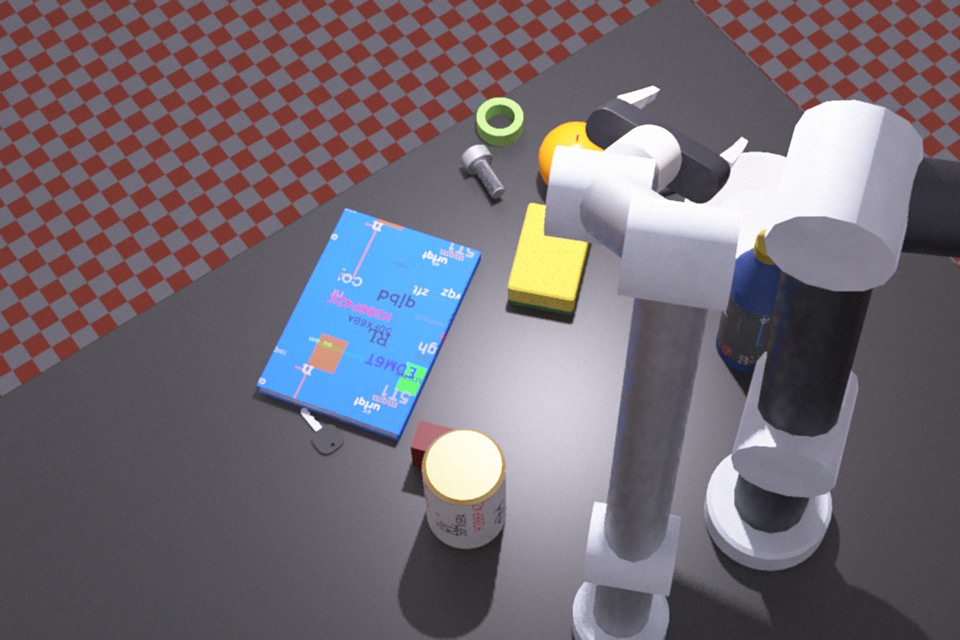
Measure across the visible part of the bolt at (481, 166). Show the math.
Actual span ≈ 6.0 cm
Edges: (469, 148), (500, 195)
Span in the image = √((500 - 469)² + (195 - 148)²) = 56 px
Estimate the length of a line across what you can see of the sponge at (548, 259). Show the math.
Actual span ≈ 6.7 cm
Edges: (516, 252), (583, 267)
Span in the image = √((583 - 516)² + (267 - 252)²) = 69 px
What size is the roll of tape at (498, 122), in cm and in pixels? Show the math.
Actual span ≈ 4.7 cm
Edges: (477, 122), (522, 122)
Span in the image = 522 - 477 = 45 px
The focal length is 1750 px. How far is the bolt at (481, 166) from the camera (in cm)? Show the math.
Depth = focal length · actual span / span in the image = 1750 · 6.0 / 56 = 187.5 cm
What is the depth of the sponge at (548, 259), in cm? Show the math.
Depth = focal length · actual span / span in the image = 1750 · 6.7 / 69 = 169.9 cm
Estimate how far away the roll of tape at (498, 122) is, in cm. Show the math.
Depth = focal length · actual span / span in the image = 1750 · 4.7 / 45 = 182.8 cm
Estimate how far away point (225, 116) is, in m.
2.822
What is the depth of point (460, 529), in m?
1.570
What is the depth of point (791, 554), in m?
1.573
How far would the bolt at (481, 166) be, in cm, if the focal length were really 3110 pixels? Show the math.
Depth = focal length · actual span / span in the image = 3110 · 6.0 / 56 = 333.2 cm
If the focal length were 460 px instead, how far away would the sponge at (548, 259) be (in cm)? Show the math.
Depth = focal length · actual span / span in the image = 460 · 6.7 / 69 = 44.7 cm
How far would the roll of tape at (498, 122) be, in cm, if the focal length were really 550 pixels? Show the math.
Depth = focal length · actual span / span in the image = 550 · 4.7 / 45 = 57.4 cm
